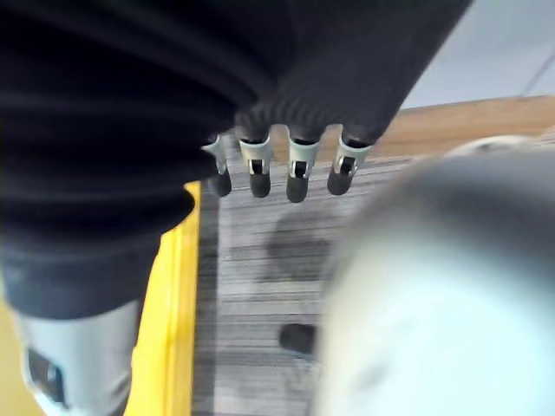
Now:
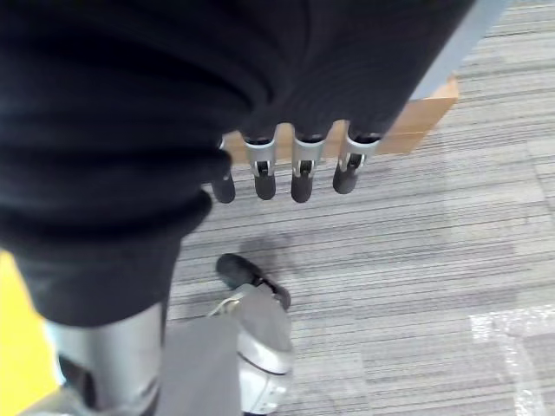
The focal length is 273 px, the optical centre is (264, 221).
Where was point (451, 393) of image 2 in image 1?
out of view
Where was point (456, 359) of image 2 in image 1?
out of view
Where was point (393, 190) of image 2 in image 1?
hidden
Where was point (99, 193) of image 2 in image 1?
on the gripper
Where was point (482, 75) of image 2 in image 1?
out of view
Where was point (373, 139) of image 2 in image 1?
on the gripper
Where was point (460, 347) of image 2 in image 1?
out of view
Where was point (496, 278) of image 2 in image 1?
out of view
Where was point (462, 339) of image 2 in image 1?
out of view
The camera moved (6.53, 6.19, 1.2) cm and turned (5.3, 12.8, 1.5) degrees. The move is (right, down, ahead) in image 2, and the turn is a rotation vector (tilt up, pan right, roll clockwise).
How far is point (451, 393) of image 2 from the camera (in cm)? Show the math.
In image 1: out of view, so can't triangulate
Depth by eye ≈ 52.6 cm
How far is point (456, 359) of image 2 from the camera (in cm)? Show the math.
In image 1: out of view, so can't triangulate
Depth by eye ≈ 54.0 cm
